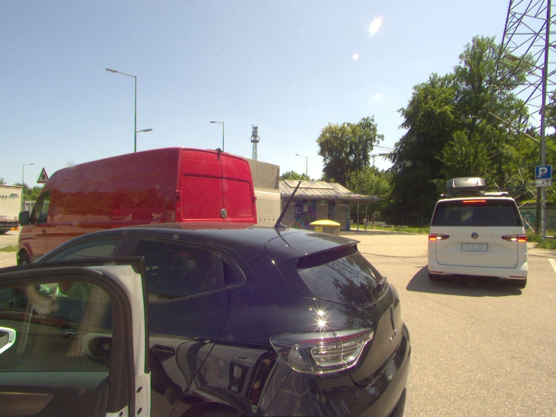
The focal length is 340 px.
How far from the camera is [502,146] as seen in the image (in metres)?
49.4

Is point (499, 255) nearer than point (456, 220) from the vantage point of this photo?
Yes

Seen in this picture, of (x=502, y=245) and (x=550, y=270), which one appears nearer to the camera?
(x=502, y=245)

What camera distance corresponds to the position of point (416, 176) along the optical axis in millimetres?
48418

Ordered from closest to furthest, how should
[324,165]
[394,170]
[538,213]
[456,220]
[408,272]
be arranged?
[456,220] → [408,272] → [538,213] → [394,170] → [324,165]

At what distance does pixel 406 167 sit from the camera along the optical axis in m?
53.2

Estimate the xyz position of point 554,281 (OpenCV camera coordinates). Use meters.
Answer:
(6.40, 1.62, 7.66)

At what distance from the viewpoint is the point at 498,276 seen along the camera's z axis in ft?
21.4

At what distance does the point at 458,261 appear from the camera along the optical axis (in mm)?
6976

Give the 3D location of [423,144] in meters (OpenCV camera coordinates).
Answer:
(22.55, -9.37, 51.43)

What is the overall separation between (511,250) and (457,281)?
5.01 feet

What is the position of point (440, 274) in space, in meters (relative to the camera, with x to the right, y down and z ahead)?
(3.48, 1.34, 7.11)

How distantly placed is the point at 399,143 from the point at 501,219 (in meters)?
52.6

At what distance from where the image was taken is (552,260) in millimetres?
11423

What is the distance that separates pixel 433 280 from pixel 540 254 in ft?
28.5

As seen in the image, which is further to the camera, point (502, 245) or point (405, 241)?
point (405, 241)

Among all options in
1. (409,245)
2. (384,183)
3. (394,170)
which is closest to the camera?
(409,245)

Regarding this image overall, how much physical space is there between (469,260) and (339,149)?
58976 mm

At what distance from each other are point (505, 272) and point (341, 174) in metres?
59.6

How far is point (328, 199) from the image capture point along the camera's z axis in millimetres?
28445

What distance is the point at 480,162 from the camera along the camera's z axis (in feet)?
103

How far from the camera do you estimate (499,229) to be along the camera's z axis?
6.64 meters

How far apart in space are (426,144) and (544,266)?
46152 millimetres
